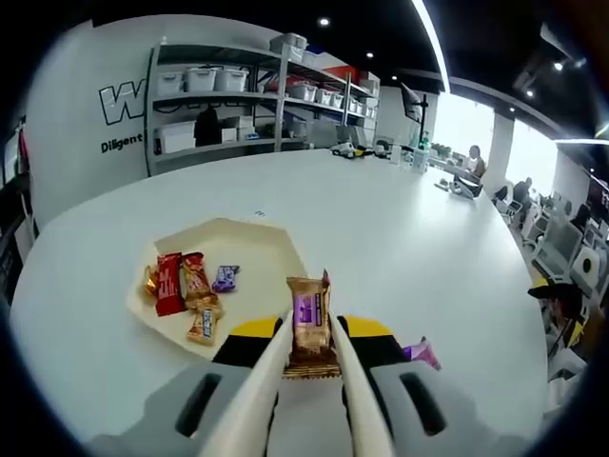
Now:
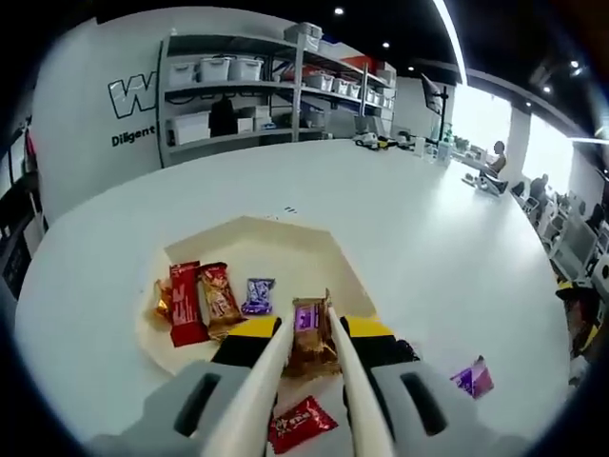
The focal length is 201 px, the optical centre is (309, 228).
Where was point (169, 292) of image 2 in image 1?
[157, 275]
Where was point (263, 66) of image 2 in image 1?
[248, 76]
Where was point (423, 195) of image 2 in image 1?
[389, 199]
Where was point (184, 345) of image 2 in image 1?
[166, 314]
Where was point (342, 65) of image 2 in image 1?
[325, 75]
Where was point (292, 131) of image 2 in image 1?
[275, 141]
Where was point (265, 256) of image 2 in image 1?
[234, 249]
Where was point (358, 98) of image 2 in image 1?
[340, 108]
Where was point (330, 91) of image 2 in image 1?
[313, 102]
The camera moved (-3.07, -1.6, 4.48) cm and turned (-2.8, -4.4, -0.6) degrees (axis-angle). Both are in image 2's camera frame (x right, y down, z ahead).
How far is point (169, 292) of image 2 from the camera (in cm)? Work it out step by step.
Same point in image 1: (157, 275)
Lens distortion: too large to triangulate
Estimated depth ≈ 14.4 cm
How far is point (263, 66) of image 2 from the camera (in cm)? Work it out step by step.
Same point in image 1: (248, 76)
Lens distortion: too large to triangulate
Estimated depth ≈ 197.8 cm
